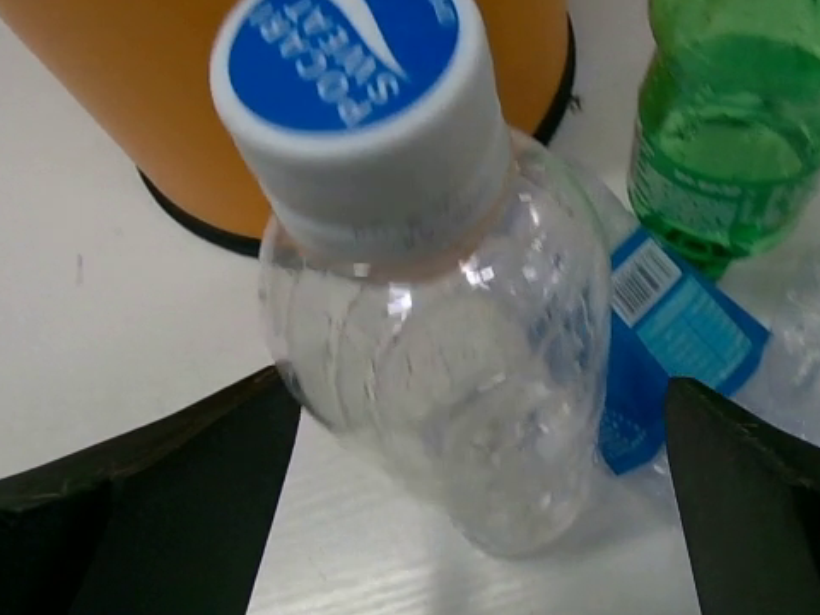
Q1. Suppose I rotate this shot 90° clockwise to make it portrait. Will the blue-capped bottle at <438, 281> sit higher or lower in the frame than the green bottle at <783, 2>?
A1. Higher.

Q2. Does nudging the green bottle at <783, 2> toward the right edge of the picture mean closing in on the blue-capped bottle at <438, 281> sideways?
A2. No.

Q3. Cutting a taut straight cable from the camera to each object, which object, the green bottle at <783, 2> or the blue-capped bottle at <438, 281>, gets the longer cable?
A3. The green bottle.

